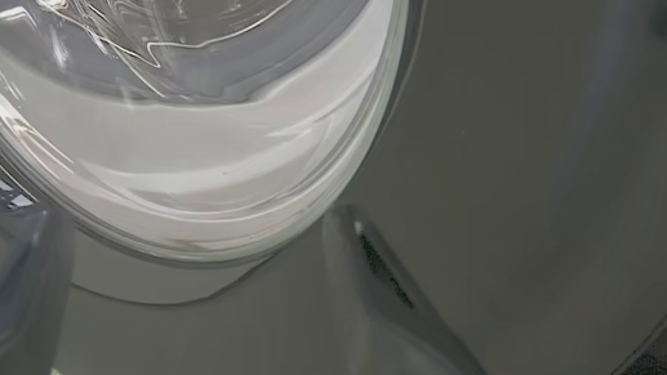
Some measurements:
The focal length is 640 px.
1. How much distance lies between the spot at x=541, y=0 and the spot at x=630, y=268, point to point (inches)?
2 in
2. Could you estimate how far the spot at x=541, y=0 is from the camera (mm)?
134 mm
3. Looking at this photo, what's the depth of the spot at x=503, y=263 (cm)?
16 cm
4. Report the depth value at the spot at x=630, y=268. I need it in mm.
149 mm
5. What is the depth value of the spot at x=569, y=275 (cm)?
16 cm
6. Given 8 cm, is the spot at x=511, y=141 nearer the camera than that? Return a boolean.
false
